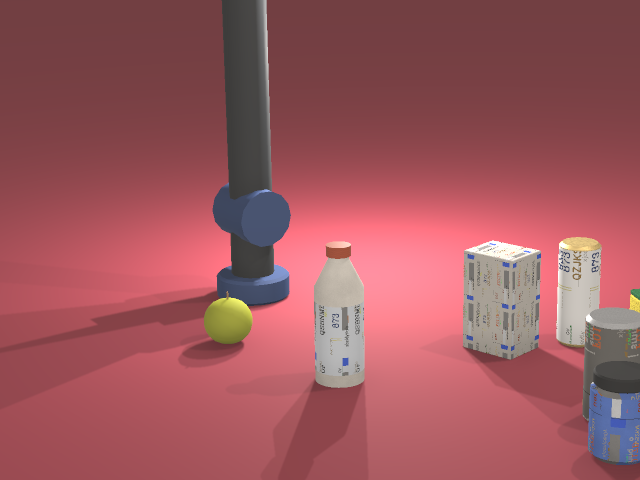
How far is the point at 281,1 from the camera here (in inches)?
223.92

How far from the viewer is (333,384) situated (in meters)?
1.77

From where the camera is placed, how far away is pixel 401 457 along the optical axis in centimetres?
157.1

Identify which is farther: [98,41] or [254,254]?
[98,41]

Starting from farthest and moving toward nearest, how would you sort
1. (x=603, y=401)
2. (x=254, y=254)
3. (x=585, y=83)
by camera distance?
(x=585, y=83) → (x=254, y=254) → (x=603, y=401)

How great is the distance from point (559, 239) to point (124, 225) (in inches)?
28.70

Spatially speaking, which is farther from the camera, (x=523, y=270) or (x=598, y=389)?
(x=523, y=270)

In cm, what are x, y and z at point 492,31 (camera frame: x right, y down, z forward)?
(55.8, -67.4, 478.0)

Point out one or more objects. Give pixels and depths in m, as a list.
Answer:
- bottle (339, 320): 1.746 m
- can (577, 288): 1.868 m

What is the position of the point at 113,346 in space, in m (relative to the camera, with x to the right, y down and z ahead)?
(-0.269, 0.139, 1.922)

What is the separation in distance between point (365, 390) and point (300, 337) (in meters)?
0.21

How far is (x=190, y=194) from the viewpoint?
271.3 cm

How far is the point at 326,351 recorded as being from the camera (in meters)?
1.76

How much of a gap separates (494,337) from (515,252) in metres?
0.11

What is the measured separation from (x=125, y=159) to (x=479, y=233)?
35.12 inches

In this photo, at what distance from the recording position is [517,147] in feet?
10.05

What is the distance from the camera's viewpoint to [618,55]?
4250 mm

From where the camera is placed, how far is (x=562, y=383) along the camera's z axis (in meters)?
1.77
